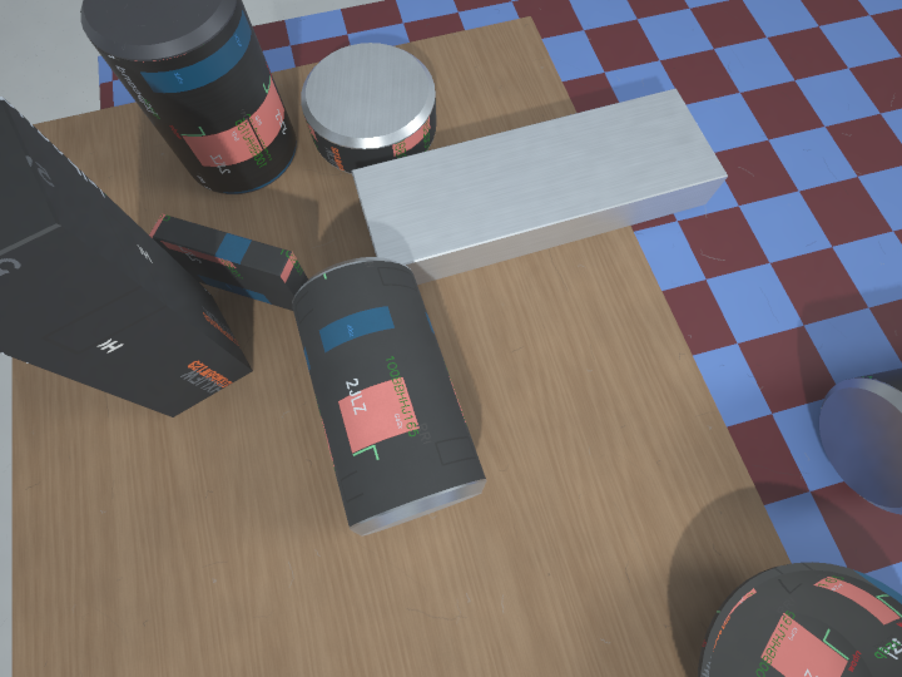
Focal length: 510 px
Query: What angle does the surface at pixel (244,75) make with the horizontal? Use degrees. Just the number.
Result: 90
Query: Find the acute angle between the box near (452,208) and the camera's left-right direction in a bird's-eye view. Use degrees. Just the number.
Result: 17
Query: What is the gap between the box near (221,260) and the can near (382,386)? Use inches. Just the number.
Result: 0.3
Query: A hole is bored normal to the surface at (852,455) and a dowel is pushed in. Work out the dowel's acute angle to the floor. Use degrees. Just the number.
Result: 0
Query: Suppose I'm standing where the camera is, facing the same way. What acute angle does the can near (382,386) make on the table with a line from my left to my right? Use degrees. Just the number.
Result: 71
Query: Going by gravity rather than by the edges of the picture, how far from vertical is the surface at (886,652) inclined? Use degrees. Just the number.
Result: 52
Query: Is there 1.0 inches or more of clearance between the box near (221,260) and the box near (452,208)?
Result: yes
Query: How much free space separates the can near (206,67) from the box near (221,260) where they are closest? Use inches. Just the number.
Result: 1.9
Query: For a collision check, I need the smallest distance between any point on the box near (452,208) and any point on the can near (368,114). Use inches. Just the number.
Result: 0.4
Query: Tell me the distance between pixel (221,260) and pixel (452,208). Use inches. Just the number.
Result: 5.1
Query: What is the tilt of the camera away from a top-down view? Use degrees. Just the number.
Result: 20
